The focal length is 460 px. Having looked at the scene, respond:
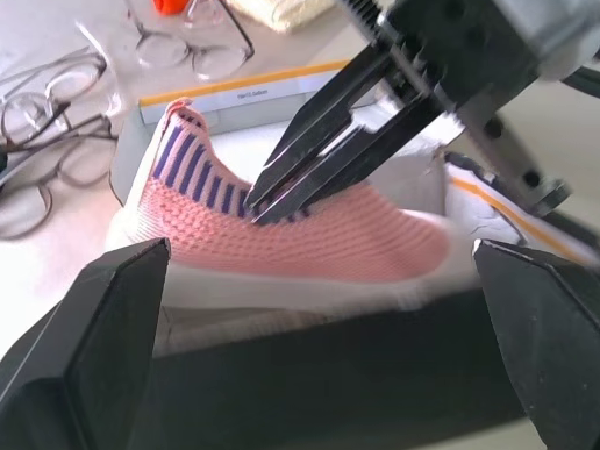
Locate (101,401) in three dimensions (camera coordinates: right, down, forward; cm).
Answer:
(-3.0, 2.6, 6.6)

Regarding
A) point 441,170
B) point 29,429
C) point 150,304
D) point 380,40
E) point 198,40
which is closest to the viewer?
point 29,429

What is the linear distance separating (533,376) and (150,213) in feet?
0.470

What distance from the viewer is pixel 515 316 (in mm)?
87

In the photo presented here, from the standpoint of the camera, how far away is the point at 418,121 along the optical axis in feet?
0.496

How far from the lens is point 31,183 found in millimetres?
341

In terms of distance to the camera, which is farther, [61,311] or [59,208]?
[59,208]

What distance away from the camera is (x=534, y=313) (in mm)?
81

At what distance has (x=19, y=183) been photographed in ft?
1.121

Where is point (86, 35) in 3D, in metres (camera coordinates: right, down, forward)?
(-0.212, -0.189, 0.447)

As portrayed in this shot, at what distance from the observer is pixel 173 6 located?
45.4cm

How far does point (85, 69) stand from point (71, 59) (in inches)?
0.96

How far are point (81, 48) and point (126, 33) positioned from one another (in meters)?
0.045

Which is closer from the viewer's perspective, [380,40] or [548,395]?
[548,395]

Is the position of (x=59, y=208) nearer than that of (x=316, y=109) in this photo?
No

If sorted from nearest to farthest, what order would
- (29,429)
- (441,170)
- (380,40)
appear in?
(29,429)
(380,40)
(441,170)

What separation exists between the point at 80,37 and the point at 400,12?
417 millimetres

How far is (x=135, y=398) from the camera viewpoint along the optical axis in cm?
8.0

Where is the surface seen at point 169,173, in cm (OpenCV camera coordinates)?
(-5.0, -2.0, 17.3)

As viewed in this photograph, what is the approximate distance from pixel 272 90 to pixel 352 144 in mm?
216

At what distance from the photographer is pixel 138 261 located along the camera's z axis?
0.278ft

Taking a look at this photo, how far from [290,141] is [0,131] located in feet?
1.059

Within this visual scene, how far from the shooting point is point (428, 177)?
270 millimetres
